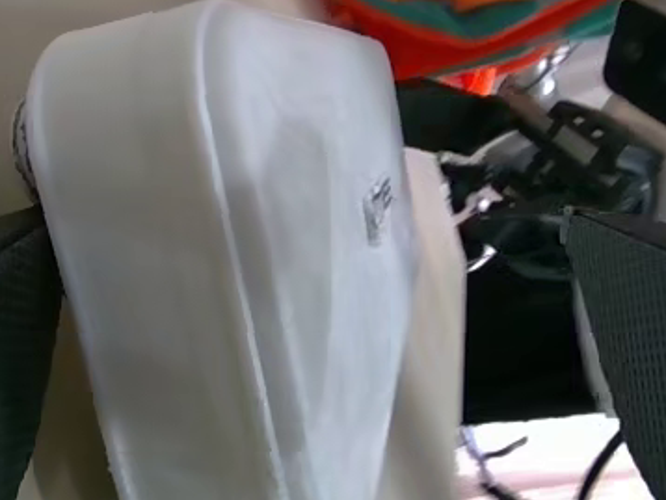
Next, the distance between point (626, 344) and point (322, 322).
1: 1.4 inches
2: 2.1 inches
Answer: 1: 1.4 inches
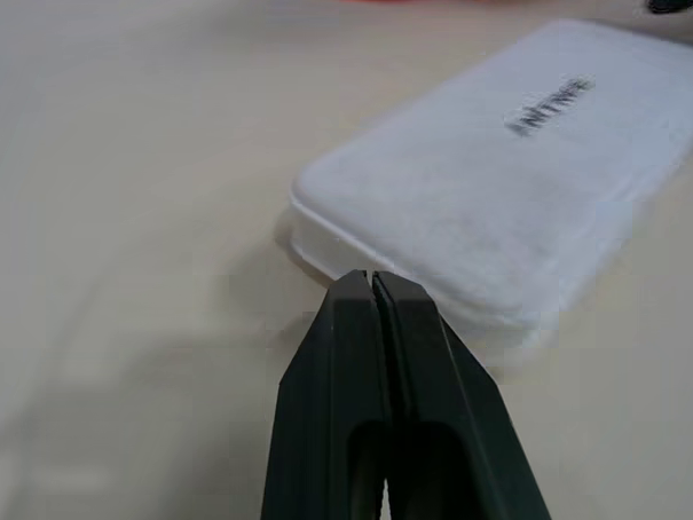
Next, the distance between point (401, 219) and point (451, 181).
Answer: 0.9 inches
